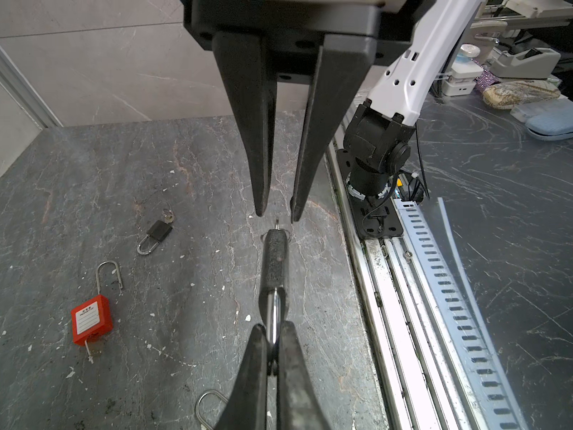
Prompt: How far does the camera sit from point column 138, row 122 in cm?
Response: 59.2 cm from the camera.

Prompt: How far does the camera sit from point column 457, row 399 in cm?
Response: 28.4 cm from the camera.

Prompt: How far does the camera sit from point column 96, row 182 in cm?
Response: 47.6 cm from the camera.

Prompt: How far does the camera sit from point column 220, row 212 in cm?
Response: 42.9 cm from the camera.

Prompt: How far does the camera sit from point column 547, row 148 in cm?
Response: 50.1 cm from the camera.

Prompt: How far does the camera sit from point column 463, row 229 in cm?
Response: 40.3 cm from the camera.

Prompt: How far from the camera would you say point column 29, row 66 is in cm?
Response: Close to 52.4 cm.

